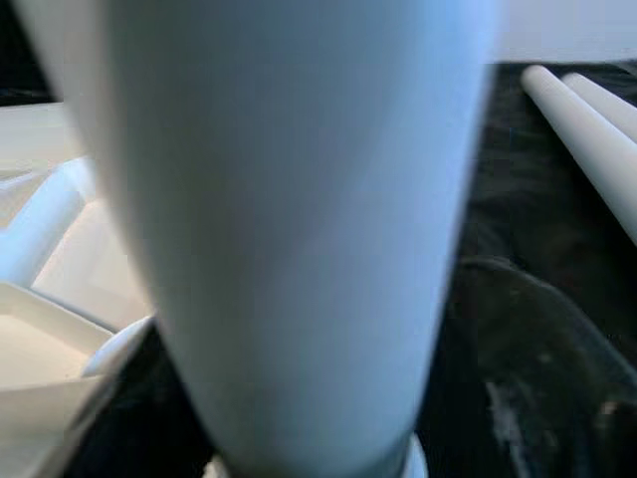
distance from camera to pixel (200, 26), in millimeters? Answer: 39 mm
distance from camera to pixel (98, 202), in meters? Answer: 0.252 m
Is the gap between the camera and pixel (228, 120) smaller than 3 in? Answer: yep
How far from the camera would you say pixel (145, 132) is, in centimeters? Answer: 4.7 cm
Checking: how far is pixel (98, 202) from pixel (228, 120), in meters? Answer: 0.246 m
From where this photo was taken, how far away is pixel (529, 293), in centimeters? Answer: 6.0 cm
